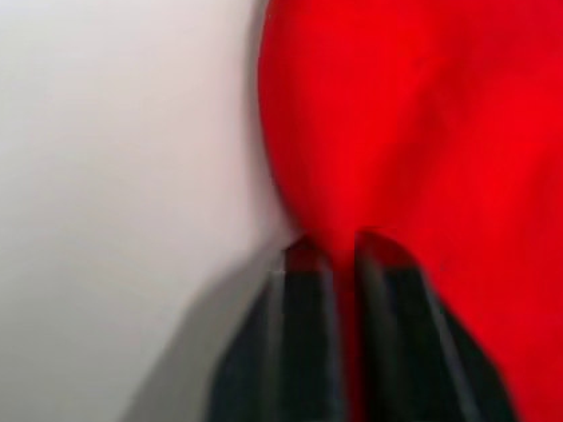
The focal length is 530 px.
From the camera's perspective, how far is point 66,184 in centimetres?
9.2

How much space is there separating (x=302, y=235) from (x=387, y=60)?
0.051 metres

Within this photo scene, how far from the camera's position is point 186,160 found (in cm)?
10.3

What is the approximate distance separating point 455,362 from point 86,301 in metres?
0.057

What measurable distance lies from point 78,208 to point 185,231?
0.061 feet

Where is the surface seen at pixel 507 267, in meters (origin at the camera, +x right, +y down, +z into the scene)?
(0.050, 0.013, 0.112)

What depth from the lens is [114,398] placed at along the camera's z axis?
81mm

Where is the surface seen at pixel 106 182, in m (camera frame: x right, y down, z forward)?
(-0.031, -0.005, 0.095)

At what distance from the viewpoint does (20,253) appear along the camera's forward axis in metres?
0.085

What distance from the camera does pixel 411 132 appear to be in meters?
0.117

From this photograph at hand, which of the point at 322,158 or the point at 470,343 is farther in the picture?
the point at 322,158

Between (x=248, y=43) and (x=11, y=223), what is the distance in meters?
0.066

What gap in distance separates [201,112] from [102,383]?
5.6cm

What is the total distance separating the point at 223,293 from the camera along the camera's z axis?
0.096 m

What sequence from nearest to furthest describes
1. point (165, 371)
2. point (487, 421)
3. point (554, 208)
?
point (487, 421)
point (165, 371)
point (554, 208)

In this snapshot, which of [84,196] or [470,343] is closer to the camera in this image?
[470,343]

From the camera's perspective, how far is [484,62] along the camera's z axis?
13.0 cm

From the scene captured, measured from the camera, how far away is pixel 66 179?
92 millimetres

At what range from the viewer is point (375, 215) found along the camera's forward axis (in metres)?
0.103

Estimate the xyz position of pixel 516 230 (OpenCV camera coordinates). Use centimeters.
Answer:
(5.4, 0.4, 11.7)

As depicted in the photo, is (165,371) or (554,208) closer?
(165,371)

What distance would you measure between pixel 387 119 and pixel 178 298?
0.059 metres

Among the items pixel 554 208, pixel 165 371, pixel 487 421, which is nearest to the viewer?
pixel 487 421
